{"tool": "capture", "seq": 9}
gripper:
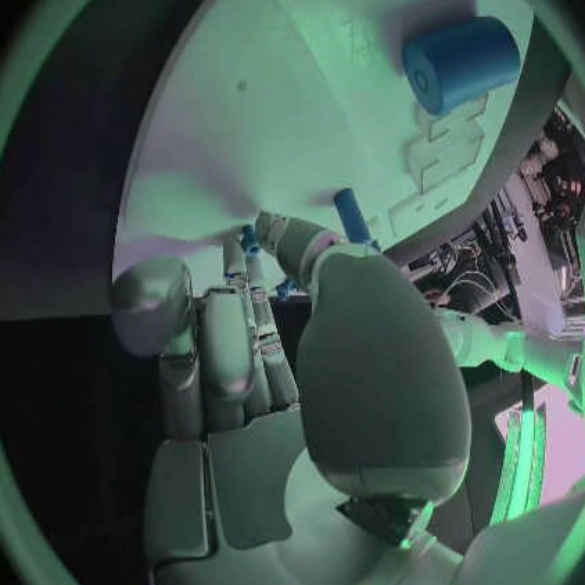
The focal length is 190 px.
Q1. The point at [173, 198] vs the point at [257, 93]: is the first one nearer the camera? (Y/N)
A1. N

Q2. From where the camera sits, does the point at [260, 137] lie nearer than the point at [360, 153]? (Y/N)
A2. Y

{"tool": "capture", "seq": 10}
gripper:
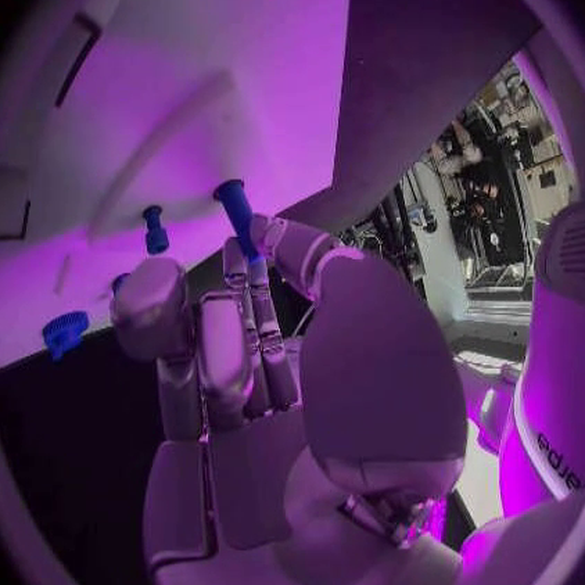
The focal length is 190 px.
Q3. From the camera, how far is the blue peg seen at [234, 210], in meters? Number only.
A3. 0.11

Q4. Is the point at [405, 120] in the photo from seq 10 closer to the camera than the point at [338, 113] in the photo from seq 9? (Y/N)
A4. N

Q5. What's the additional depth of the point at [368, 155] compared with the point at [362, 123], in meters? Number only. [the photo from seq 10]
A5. 0.05

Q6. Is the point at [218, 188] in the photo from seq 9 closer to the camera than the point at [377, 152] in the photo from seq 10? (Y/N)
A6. Y

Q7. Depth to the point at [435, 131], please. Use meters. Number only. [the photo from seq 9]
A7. 0.09

